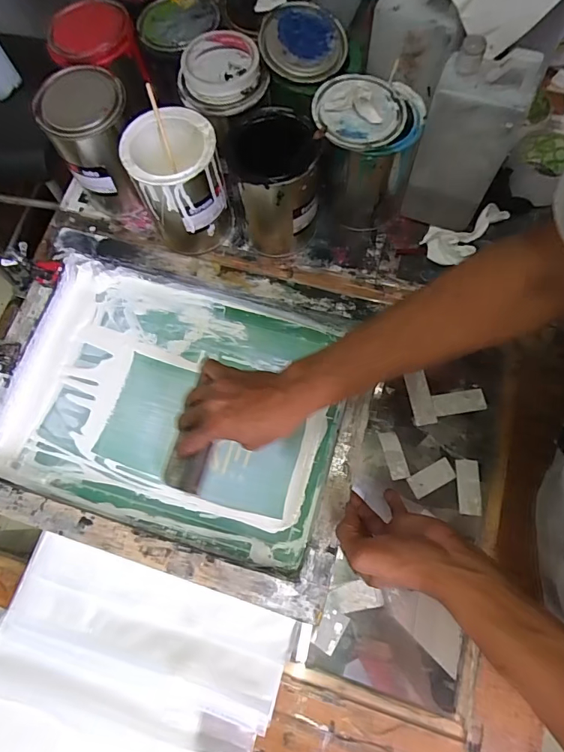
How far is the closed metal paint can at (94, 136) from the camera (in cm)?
58.7
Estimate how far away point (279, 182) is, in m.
0.502
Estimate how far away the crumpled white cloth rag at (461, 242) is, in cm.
58.6
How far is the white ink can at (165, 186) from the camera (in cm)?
56.2
